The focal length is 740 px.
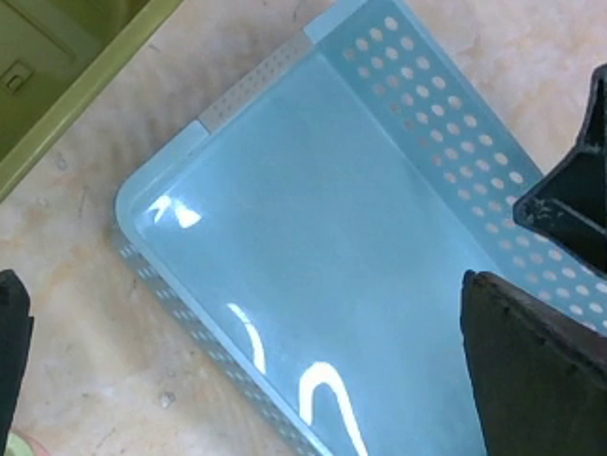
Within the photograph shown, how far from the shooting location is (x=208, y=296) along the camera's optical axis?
1.409ft

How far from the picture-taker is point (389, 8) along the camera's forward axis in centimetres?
41.8

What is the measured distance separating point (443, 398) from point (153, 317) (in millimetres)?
199

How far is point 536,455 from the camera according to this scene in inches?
4.50

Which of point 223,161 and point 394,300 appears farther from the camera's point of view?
point 394,300

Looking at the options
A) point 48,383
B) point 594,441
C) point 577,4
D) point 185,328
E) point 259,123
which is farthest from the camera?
point 577,4

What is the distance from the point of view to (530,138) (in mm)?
554

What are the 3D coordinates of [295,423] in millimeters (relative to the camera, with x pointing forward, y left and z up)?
(369, 5, -96)

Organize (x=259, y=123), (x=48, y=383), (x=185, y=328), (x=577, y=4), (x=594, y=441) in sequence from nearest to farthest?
(x=594, y=441), (x=48, y=383), (x=185, y=328), (x=259, y=123), (x=577, y=4)

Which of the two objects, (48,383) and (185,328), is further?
(185,328)

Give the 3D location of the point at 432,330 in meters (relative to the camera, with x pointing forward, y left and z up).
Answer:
(0.493, -0.083, -0.067)

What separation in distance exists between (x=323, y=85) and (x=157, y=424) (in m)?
0.23

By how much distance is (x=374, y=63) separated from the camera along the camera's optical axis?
45.8 cm

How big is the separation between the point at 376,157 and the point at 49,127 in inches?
11.34

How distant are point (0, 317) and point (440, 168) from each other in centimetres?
39.2

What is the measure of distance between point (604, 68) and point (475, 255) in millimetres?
214

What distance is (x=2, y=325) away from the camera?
0.424ft

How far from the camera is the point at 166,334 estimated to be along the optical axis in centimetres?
41.6

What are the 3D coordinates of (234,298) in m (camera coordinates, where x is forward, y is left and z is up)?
(0.436, 0.041, -0.041)

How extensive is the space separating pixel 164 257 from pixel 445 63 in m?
0.20

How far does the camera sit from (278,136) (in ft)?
1.52

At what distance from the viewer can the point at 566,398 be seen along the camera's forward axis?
0.10 metres

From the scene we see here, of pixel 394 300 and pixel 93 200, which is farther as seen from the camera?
pixel 394 300
